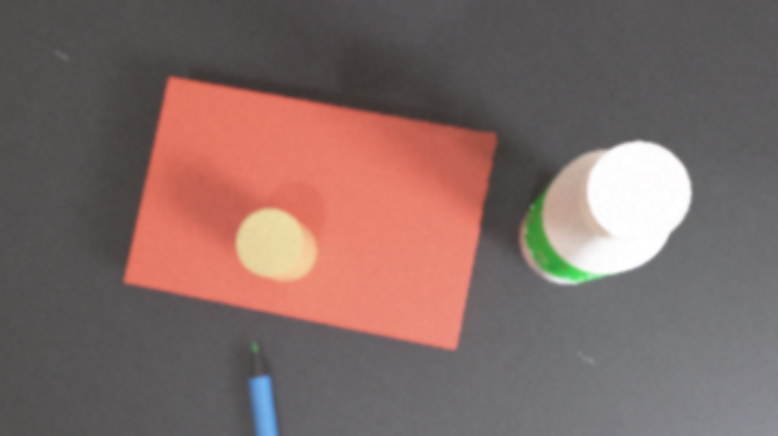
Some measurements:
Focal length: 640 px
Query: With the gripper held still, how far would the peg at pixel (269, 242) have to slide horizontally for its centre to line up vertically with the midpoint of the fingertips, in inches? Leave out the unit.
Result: 3.0
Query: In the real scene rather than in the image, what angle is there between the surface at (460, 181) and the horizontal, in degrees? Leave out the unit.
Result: 0
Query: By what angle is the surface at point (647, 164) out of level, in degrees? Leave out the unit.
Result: 0
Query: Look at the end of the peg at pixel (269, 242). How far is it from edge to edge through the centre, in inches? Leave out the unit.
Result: 1.1
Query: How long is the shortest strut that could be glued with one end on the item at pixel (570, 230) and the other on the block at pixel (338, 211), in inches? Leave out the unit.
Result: 0.8
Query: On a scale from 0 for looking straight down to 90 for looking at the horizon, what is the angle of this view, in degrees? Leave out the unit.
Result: 10
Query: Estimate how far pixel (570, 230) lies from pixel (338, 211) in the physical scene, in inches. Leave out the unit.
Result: 4.3
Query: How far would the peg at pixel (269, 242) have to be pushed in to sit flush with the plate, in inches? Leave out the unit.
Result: 1.2
